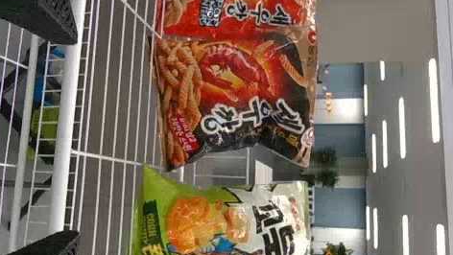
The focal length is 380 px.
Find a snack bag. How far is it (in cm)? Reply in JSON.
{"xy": [227, 245], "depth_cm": 41.8}
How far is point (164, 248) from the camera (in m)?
0.405
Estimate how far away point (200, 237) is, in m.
0.412
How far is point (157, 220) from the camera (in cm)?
40.3
